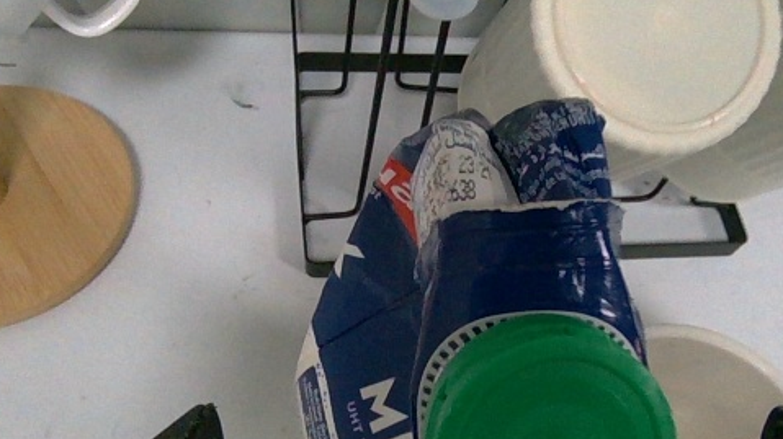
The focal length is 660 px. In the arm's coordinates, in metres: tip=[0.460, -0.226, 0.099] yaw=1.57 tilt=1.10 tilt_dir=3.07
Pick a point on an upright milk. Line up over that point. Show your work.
Upright milk: pixel (469, 413)
Spot straight below the gripper: (477, 411)
Offset right in the picture ≈ -0.009 m
Offset up in the picture ≈ -0.012 m
Picture right, in the arm's axes = (cos(yaw), sin(yaw)) = (cos(1.57), sin(1.57)) = (0.001, 1.000)
Picture up, in the arm's axes = (-sin(yaw), cos(yaw)) = (-1.000, 0.001)
Move = offset right · picture right + offset up · picture up = -0.009 · (0.001, 1.000) + (-0.012) · (-1.000, 0.001) = (0.012, -0.009) m
Goal = tip + move = (0.460, -0.226) + (0.012, -0.009) = (0.472, -0.235) m
Distance to move = √(0.012² + (-0.009)²) = 0.015 m
Lined up before the move (within 0.02 m)? 0.015 < 0.02, so yes
